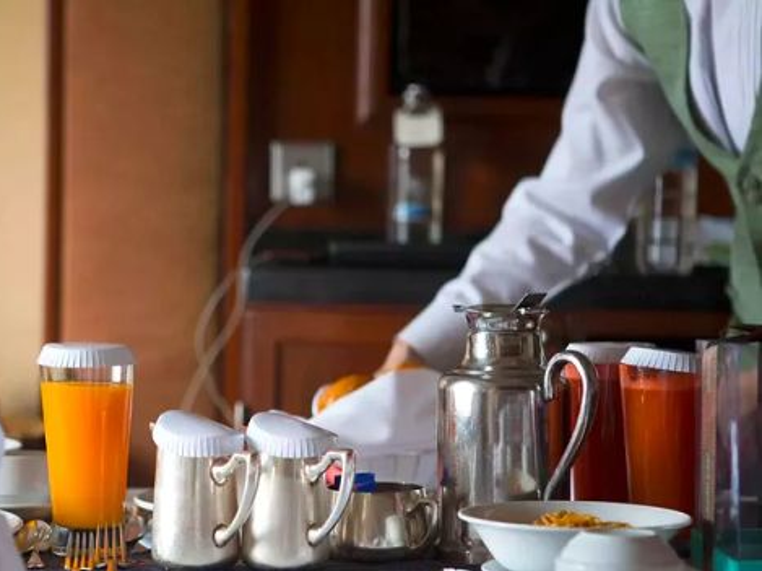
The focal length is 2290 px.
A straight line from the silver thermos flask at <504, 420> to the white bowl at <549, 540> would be 0.19 meters long.
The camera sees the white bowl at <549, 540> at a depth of 1.69 meters.
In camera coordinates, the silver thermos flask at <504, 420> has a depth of 1.86 meters.
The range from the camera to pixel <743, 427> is 1.73 meters.
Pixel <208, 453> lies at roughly 1.79 meters from the camera.
